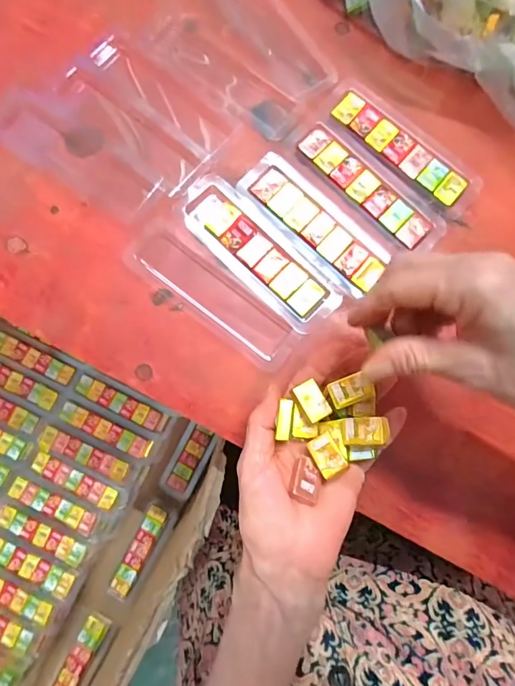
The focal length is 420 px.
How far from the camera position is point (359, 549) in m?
0.385

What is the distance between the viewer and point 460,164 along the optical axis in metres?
0.333

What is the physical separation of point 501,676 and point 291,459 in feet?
0.690

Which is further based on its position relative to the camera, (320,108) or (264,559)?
(320,108)

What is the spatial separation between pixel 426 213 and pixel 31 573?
0.611 meters

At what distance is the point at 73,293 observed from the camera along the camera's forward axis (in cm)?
30.1

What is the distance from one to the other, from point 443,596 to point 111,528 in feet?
1.539

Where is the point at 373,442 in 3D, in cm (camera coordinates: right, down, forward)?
(6.9, 5.9, 24.9)

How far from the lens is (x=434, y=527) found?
0.963 feet

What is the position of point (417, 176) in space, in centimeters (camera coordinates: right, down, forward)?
(12.5, -13.0, 32.8)

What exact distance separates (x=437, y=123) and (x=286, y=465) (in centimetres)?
29.6

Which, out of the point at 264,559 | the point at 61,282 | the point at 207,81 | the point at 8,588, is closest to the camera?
the point at 264,559

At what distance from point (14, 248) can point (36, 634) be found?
1.624 ft

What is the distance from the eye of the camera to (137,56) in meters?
0.332

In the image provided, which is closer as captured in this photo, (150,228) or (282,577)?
(282,577)

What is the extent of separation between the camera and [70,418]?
551 mm

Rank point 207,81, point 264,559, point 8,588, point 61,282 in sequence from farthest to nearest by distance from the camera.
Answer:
point 8,588, point 207,81, point 61,282, point 264,559

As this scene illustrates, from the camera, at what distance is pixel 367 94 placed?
1.106 feet

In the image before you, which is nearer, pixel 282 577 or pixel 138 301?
pixel 282 577

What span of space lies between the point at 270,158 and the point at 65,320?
0.638 feet

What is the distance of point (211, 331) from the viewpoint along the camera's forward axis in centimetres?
30.1

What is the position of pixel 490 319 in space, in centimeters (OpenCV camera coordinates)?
(10.1, -1.0, 18.2)

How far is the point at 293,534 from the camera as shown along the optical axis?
9.46 inches
